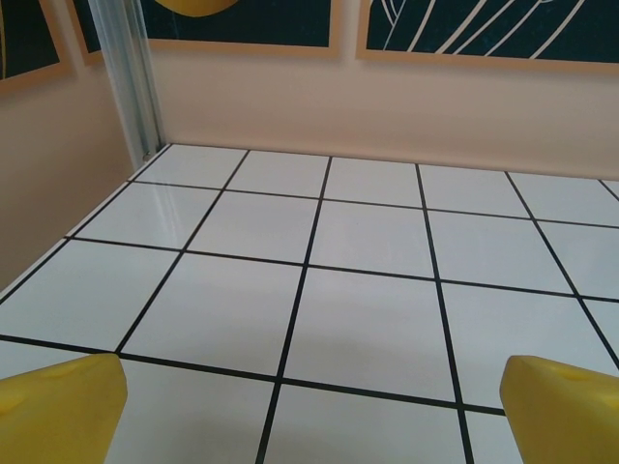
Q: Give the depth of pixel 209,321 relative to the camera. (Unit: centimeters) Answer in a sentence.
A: Looking through the camera, pixel 209,321 is about 24.9 cm away.
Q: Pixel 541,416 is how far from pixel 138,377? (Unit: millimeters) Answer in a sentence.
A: The distance of pixel 138,377 from pixel 541,416 is about 202 mm.
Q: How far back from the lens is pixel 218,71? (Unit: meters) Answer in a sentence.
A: Pixel 218,71 sits 0.461 m from the camera.
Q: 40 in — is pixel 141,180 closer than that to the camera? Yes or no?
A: Yes.
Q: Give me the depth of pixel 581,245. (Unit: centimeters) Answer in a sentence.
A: The distance from the camera to pixel 581,245 is 32.3 cm.
